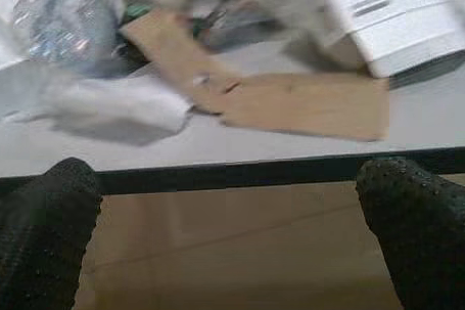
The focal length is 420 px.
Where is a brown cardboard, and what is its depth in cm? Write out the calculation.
Location: (274, 92)
Edges: (140, 49), (387, 127)
Span in the image = √((387 − 140)² + (127 − 49)²) = 259 px
True span ≈ 14.1 cm
Distance = focal length × true span / span in the image = 420 × 14.1 / 259 = 22.9 cm
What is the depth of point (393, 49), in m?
0.23
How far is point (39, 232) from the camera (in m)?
0.07
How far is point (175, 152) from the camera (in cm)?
21.8
